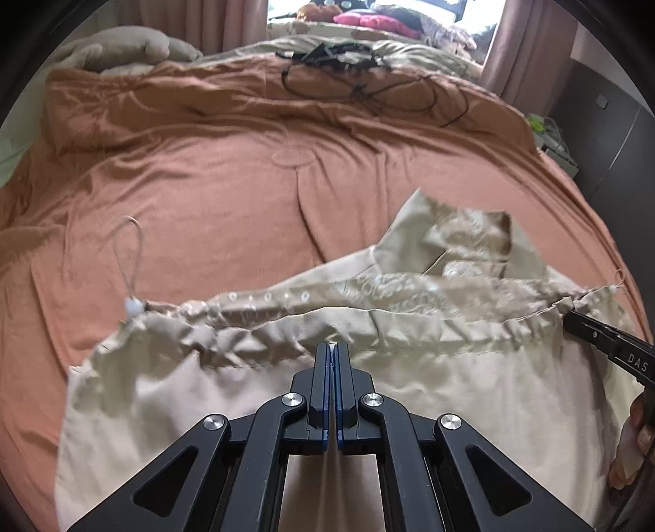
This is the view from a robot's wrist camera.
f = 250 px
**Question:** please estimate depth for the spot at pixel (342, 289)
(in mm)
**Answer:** That's 153 millimetres.

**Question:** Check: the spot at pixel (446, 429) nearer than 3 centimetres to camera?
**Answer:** nope

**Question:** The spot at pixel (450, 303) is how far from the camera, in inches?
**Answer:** Its depth is about 6.1 inches.

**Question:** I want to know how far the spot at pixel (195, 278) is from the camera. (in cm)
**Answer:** The depth is 17.7 centimetres.

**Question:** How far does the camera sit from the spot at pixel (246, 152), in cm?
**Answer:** About 28.5 centimetres from the camera.

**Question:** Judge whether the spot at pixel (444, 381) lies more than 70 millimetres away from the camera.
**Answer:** yep

